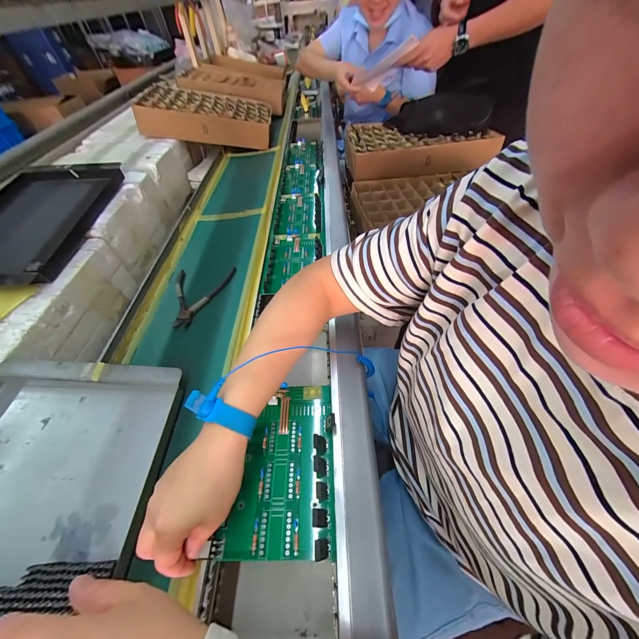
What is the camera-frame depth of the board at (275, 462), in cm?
30.9
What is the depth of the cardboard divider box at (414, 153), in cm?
79.1
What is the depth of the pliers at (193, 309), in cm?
49.3
